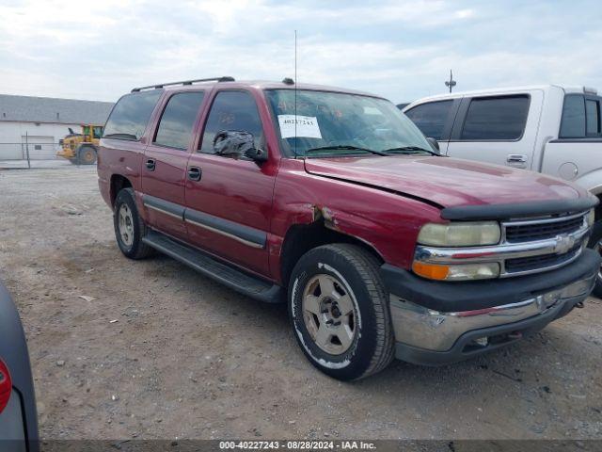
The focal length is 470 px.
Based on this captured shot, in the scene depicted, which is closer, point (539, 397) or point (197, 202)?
point (539, 397)

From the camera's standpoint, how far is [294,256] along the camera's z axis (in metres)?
3.27

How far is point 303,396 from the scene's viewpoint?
9.21 ft

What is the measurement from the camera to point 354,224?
2.69 metres

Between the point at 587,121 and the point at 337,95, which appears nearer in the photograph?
the point at 337,95

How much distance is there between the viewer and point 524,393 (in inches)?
113

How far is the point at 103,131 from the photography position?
593cm

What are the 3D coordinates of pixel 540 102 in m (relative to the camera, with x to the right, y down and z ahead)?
(2.41, -1.25, 4.77)

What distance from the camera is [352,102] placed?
400cm

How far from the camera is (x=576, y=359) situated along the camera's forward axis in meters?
3.29

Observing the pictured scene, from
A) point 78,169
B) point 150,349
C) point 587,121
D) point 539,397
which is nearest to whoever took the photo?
point 539,397

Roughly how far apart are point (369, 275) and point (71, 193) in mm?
10952

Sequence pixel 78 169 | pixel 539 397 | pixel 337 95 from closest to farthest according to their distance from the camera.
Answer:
pixel 539 397
pixel 337 95
pixel 78 169

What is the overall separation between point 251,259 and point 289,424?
1314mm

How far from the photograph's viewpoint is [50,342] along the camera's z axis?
3.43 m

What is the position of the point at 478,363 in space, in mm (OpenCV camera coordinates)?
(1209, 933, 3223)

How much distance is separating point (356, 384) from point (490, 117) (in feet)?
11.6

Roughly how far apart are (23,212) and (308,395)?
7884 mm

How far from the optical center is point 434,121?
574cm

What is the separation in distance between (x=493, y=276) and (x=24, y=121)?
51.7 m

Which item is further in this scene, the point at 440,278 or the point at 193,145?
the point at 193,145

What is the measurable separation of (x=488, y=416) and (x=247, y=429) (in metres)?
1.34

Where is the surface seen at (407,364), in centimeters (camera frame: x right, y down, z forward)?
(72, 94, 320)
